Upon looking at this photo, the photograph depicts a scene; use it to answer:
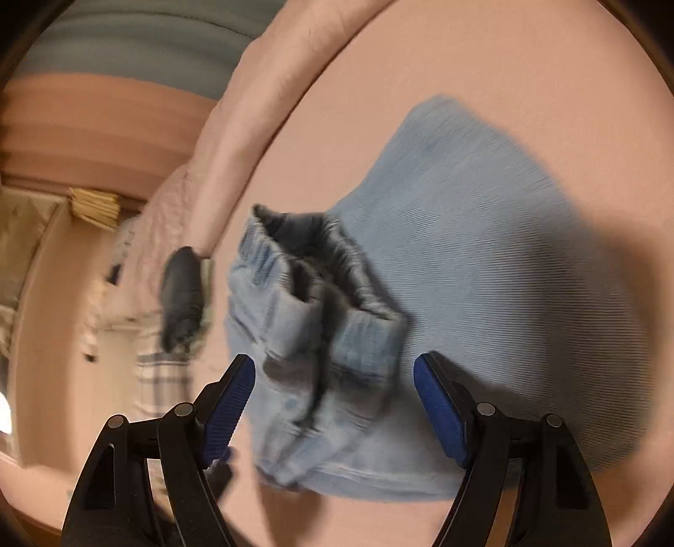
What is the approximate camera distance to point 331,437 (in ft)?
0.496

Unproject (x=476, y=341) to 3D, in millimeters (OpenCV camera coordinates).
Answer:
(64, 25, 107)

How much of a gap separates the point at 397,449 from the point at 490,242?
0.120m

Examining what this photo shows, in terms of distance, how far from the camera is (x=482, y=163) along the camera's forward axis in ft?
0.370

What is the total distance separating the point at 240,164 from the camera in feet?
1.372

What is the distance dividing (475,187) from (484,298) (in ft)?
0.191

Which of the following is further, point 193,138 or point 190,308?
point 193,138

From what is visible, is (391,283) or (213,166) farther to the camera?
(213,166)

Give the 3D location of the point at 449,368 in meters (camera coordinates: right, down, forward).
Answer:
(0.055, 0.040, 0.115)

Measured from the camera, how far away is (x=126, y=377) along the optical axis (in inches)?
32.90

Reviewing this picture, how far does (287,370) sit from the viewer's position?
0.151 m

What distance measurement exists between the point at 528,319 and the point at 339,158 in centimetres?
21.3

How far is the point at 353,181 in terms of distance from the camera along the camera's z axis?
0.677 ft

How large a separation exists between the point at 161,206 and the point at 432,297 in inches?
47.80

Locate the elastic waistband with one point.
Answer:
[311,269]

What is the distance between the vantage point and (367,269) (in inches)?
6.56

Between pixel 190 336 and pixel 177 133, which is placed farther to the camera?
pixel 177 133

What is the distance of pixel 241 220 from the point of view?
1.530 feet
